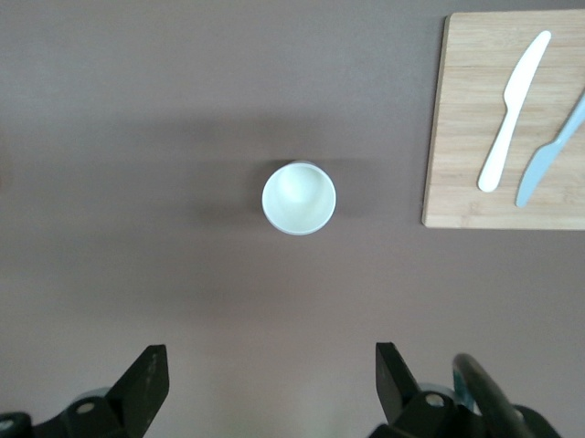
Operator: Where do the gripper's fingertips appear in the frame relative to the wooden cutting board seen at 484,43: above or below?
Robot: Below
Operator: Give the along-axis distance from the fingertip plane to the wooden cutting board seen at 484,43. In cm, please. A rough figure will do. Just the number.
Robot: 23
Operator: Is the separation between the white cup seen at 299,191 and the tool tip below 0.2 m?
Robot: No
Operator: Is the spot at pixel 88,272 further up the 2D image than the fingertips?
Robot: Yes
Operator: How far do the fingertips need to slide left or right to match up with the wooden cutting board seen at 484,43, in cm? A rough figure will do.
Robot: 21 right
